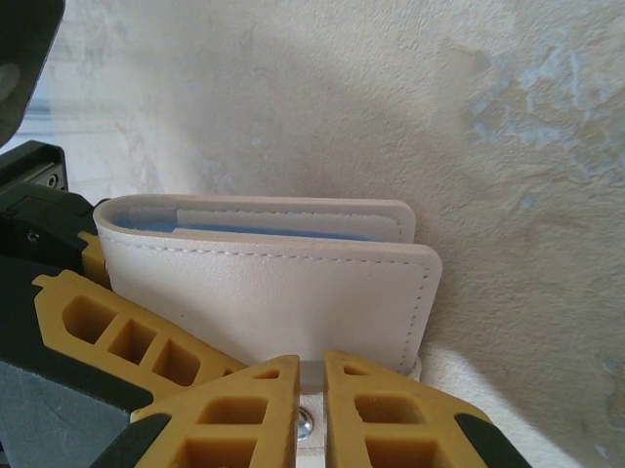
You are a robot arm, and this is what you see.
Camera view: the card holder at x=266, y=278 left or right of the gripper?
Left.
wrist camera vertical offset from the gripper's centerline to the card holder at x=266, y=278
Up: 0.025 metres.
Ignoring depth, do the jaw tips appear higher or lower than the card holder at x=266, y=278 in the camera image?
Lower.
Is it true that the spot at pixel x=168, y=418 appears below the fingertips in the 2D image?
Yes.
